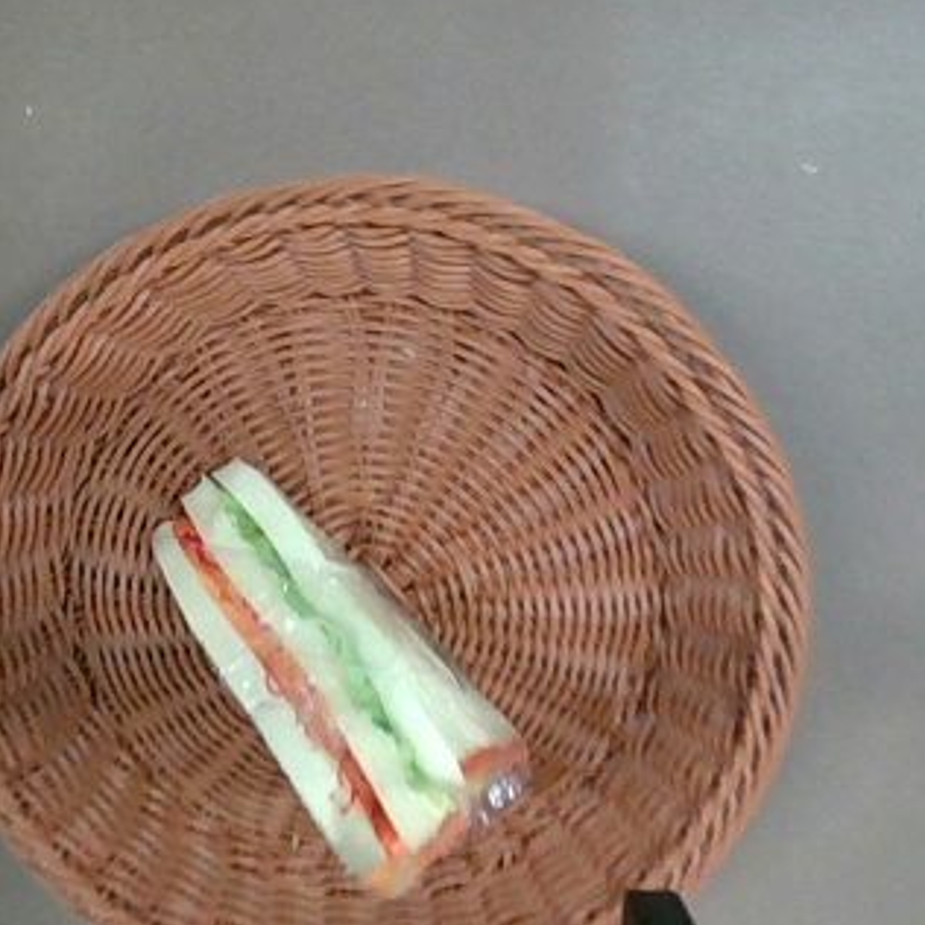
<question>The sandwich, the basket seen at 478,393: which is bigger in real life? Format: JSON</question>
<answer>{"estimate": "basket"}</answer>
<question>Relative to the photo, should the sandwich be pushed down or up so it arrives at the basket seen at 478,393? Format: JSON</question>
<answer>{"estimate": "up"}</answer>
